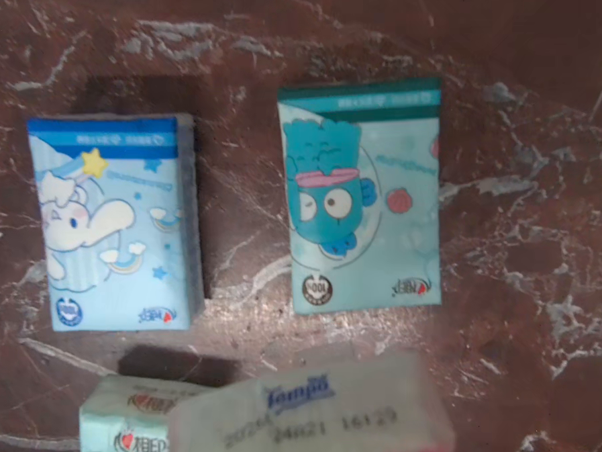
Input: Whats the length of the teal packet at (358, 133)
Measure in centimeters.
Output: 7.0 cm.
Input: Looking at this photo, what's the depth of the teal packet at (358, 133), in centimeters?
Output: 14.6 cm.
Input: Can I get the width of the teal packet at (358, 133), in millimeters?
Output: 50 mm.
